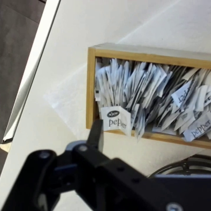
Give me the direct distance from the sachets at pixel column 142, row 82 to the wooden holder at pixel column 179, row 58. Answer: 41 mm
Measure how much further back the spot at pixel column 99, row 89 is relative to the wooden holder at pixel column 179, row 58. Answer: 31 mm
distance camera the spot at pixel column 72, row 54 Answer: 284 mm
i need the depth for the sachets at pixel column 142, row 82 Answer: 210 mm
